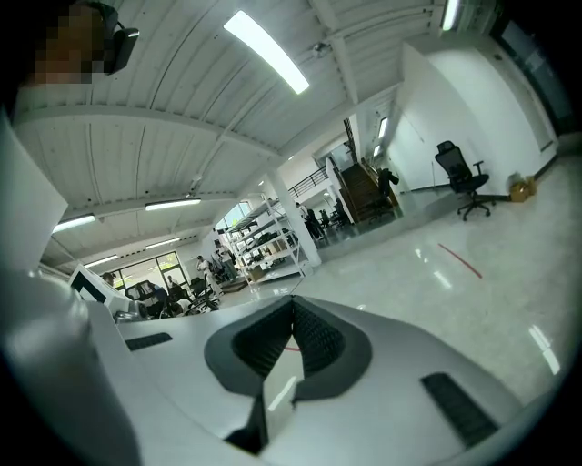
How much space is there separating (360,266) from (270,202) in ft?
7.648

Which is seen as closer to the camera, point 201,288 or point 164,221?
point 164,221

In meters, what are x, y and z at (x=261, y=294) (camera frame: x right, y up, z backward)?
(-0.695, -1.439, -2.902)

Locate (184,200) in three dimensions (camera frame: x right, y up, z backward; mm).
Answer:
(-2185, 608, -2328)

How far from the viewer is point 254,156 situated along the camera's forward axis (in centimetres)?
277.9

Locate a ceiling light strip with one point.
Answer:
(266,51)

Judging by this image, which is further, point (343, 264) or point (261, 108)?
point (343, 264)

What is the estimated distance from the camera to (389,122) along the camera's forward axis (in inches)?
118.57

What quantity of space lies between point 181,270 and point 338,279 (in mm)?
6360

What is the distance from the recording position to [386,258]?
1.736 metres

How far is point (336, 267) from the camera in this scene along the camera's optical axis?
2.452 meters

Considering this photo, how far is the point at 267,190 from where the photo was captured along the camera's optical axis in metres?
5.767

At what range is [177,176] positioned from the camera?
206.2cm

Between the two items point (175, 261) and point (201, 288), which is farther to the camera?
point (175, 261)

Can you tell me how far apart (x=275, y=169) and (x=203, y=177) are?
167.4cm

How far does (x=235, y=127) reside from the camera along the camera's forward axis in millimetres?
1827

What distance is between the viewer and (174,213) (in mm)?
3079

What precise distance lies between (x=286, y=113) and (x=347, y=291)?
2925 millimetres
